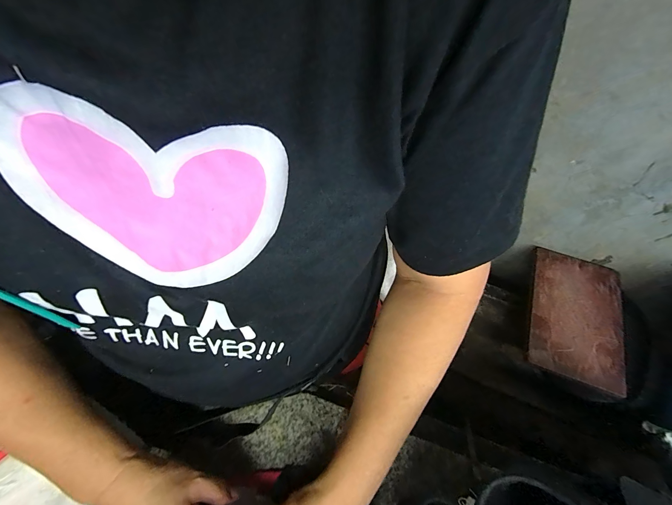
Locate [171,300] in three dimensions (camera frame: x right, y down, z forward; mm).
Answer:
(-101, 30, 186)

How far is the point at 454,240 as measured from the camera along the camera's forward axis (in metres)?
0.204

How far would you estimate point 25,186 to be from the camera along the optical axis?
133 mm

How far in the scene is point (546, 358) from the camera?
60.8 cm

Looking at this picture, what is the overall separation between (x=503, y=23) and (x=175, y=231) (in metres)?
0.170

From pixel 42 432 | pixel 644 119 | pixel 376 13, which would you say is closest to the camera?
pixel 376 13

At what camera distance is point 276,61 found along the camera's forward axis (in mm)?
110

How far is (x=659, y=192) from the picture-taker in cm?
53.2

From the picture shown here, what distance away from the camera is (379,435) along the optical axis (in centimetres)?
25.4

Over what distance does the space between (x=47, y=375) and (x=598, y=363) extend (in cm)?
85.8

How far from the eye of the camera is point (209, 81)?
106 millimetres

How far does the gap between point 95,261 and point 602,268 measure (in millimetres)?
918

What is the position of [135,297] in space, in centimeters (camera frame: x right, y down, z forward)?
(-12.0, 2.7, 18.3)

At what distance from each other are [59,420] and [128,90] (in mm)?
284

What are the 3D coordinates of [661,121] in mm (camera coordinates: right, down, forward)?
(474, -190, 441)

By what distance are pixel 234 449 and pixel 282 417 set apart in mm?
64

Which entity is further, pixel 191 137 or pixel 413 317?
pixel 413 317

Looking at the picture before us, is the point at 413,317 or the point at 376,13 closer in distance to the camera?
the point at 376,13

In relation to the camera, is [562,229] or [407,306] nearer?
[407,306]

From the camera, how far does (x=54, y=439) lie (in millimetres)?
245

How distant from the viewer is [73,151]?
0.126 meters

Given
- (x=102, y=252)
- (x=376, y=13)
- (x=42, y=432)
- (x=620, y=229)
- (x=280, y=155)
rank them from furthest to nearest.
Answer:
(x=620, y=229) > (x=42, y=432) > (x=102, y=252) > (x=280, y=155) > (x=376, y=13)

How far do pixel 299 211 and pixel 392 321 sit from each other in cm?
16.9
